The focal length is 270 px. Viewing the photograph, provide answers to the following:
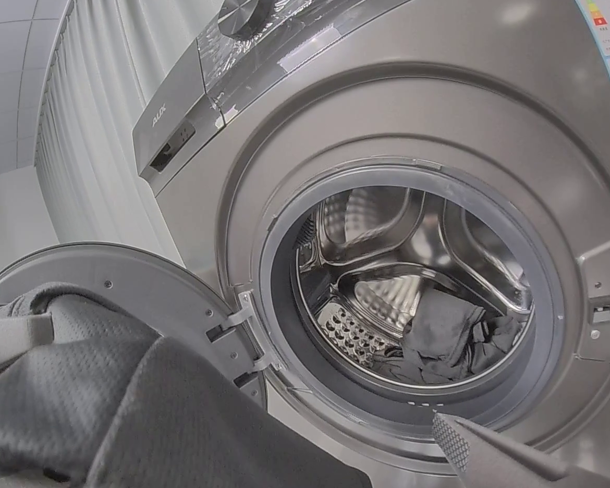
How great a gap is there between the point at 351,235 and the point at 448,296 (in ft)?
0.785

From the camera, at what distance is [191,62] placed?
27.0cm

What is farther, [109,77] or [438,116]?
[109,77]

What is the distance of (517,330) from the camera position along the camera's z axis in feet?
1.224

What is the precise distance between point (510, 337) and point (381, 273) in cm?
28.0

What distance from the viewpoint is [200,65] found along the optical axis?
0.853 feet

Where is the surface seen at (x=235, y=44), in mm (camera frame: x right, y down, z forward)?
(-64, -192, 225)

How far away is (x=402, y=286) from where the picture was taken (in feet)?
1.788

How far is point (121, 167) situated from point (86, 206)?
41.16 inches

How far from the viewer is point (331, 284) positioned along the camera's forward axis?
0.643m

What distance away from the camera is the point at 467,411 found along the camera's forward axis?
245 mm

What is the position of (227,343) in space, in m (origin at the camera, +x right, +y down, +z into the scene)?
(-0.103, 0.130, 0.332)

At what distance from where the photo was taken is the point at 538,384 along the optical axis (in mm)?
175

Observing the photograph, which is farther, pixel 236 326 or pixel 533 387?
pixel 236 326

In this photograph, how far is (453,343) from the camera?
361mm

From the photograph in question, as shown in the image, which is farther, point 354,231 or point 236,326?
point 354,231

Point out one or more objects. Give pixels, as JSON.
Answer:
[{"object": "garment", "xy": [218, 445]}]
